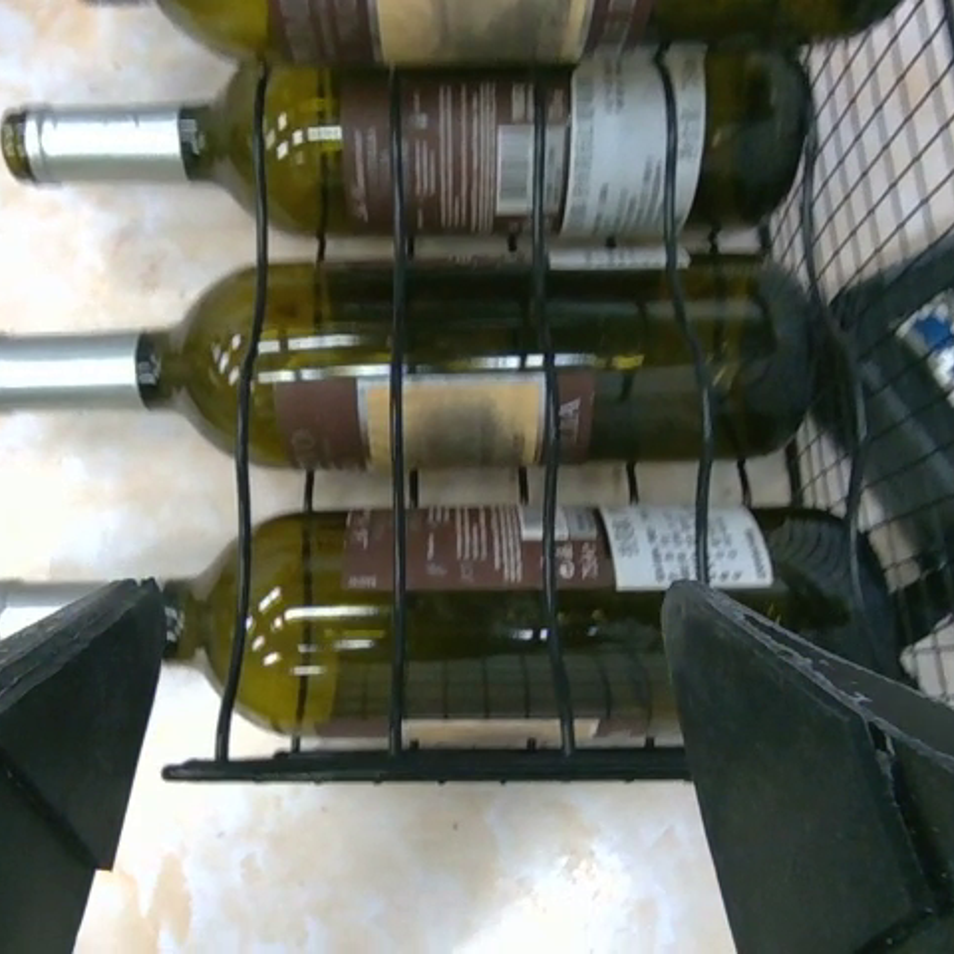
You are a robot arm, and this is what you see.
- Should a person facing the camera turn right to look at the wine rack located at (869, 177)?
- no
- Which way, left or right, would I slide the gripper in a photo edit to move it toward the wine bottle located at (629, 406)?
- right
